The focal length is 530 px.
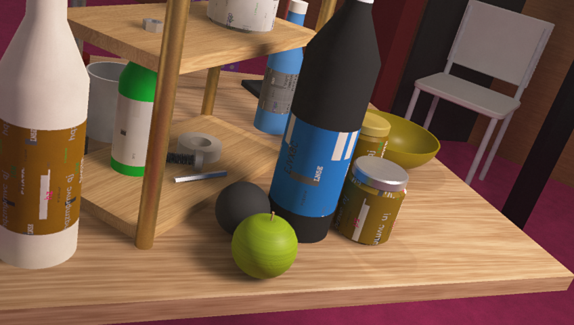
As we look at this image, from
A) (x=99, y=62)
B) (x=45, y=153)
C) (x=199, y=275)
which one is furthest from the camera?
(x=99, y=62)

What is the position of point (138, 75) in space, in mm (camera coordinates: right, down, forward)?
(-176, -103, 633)

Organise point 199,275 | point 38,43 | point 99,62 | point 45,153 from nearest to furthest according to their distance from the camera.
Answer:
point 38,43, point 45,153, point 199,275, point 99,62

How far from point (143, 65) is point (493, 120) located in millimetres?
2140

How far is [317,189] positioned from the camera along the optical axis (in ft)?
2.08

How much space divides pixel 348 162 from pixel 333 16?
0.563 ft

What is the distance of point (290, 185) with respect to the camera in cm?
64.0

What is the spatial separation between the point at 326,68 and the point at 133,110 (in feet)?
0.79

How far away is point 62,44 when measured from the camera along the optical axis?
0.45 meters

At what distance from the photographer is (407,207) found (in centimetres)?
82.5

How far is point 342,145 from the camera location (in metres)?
0.61

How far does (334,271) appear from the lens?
63.2 cm

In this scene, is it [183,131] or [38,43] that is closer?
[38,43]

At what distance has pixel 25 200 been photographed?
484mm

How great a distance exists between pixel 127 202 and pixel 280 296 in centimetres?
21.3

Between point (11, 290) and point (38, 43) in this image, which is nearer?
point (38, 43)

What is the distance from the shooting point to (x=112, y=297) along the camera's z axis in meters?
0.51

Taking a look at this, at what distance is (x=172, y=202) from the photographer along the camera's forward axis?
2.143ft

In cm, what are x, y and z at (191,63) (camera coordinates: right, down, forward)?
(-9.5, -9.9, 53.5)

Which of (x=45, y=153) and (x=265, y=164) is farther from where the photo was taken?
(x=265, y=164)

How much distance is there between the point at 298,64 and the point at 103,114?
33.4 cm

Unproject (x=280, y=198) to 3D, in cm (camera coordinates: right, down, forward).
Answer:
(-0.8, 4.4, 65.5)

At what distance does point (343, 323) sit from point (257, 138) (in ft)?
2.94
